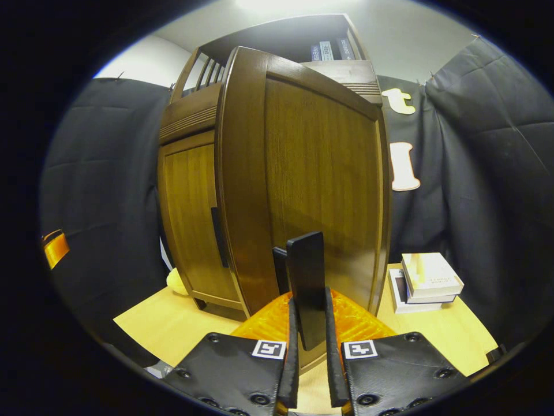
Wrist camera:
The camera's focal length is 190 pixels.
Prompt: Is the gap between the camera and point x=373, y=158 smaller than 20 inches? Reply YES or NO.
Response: YES

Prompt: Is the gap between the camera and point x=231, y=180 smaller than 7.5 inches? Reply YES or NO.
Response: YES

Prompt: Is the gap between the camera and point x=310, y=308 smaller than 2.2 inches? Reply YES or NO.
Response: NO

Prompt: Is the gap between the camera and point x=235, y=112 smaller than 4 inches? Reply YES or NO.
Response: NO

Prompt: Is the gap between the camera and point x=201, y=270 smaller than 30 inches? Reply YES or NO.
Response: YES

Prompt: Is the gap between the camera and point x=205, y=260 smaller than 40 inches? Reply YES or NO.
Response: YES

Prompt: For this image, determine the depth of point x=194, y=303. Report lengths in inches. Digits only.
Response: 21.7

